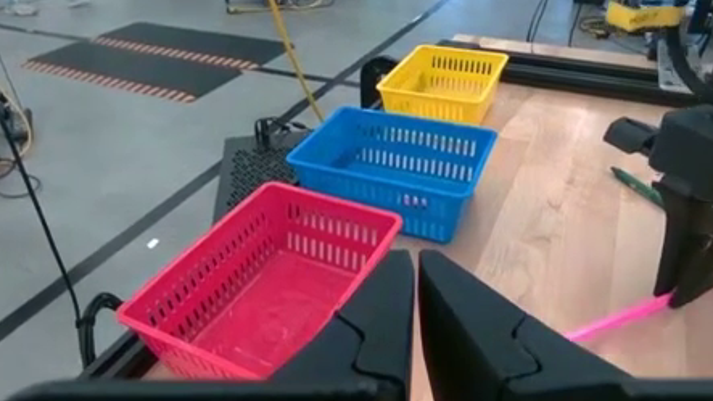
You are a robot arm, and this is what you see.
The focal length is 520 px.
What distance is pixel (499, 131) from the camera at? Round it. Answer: It's 58 centimeters away.
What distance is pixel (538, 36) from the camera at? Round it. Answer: It's 342 centimeters away.
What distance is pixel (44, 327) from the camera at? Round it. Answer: It's 149 centimeters away.
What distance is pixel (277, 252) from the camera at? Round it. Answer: It's 40 centimeters away.
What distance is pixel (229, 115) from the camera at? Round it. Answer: It's 260 centimeters away.
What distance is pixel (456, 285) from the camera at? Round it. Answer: It's 9 centimeters away.
